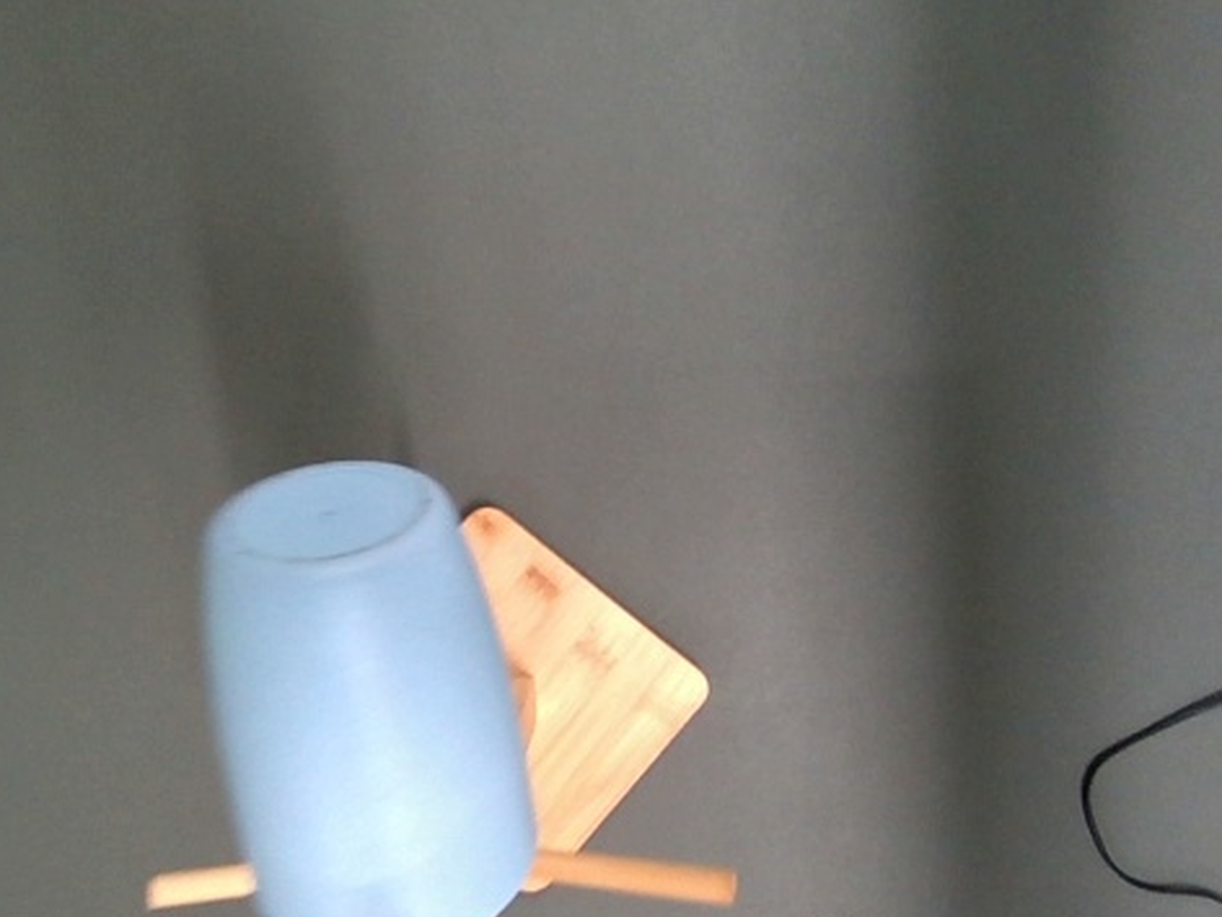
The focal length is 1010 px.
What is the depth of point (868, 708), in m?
0.562
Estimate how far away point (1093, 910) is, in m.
0.574
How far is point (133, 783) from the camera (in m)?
0.581
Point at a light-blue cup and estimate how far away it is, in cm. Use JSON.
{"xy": [366, 716], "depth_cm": 21.2}
